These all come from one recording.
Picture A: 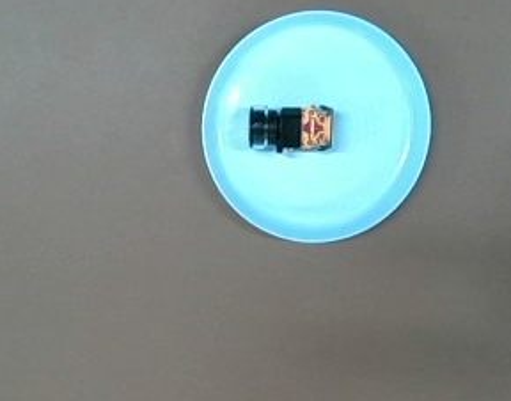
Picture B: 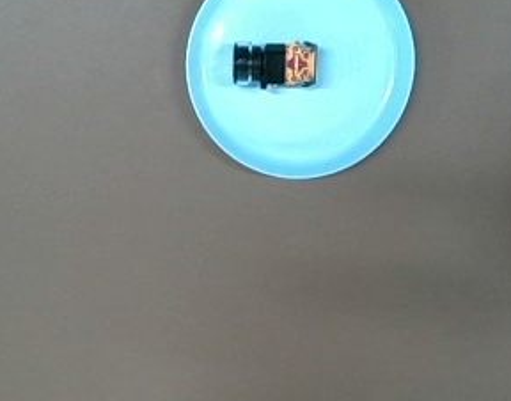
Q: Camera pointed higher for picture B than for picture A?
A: no
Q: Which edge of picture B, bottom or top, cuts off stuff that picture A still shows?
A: top
